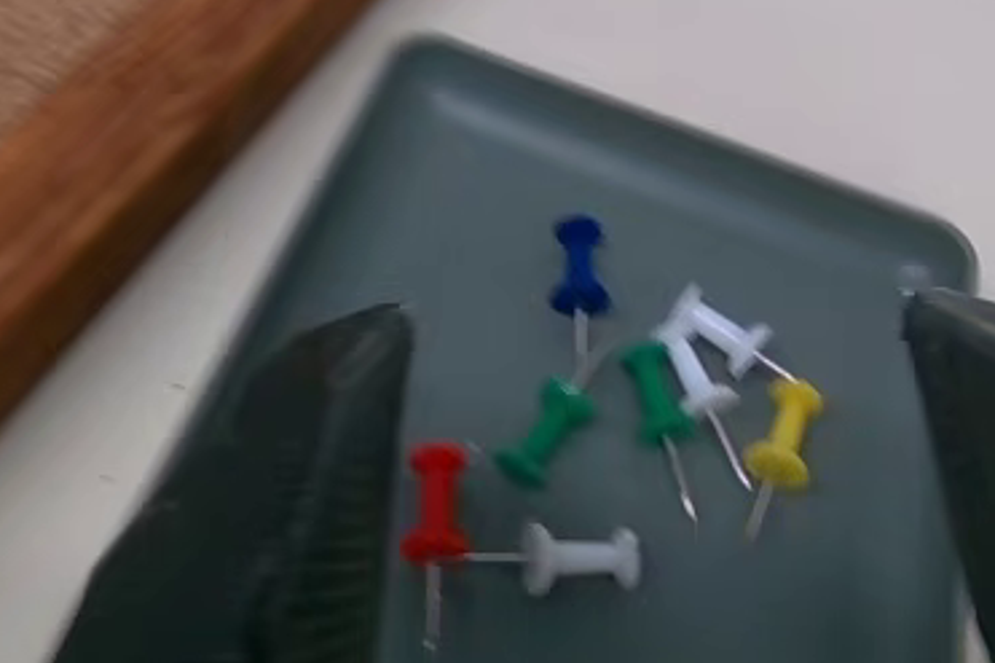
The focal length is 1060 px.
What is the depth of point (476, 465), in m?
0.131
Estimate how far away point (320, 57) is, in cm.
15.6
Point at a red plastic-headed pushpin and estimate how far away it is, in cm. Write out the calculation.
Location: (438, 543)
Edge pixels: (434, 444), (434, 650)
Apparent size = 650 - 444 = 206 px
Physical size ≈ 2.3 cm
Depth = focal length × physical size / apparent size = 1060 × 2.3 / 206 = 11.8 cm
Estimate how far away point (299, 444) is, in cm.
7.2
